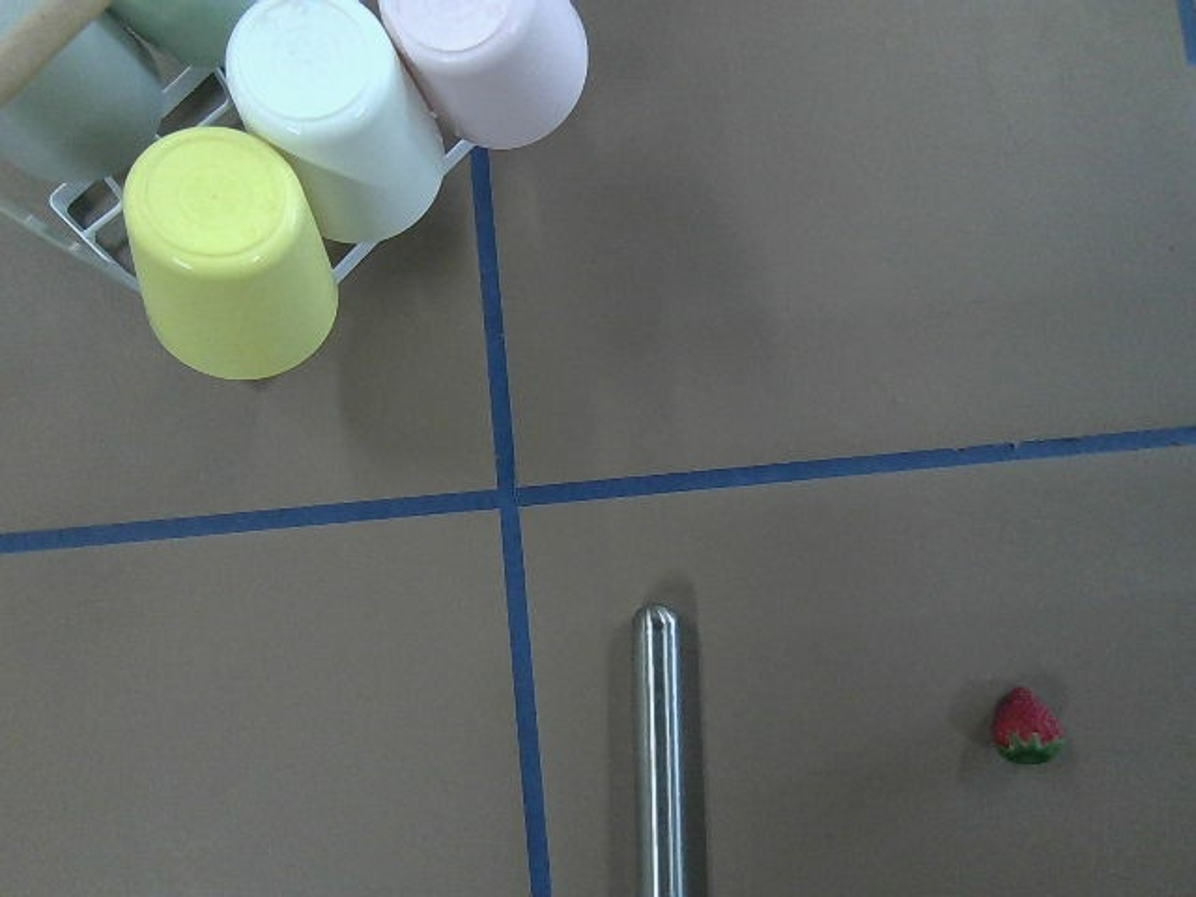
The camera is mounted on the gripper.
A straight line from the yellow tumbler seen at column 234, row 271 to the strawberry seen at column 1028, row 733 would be 16 in long.
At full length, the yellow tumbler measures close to 4 in.
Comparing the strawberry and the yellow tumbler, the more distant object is the strawberry.
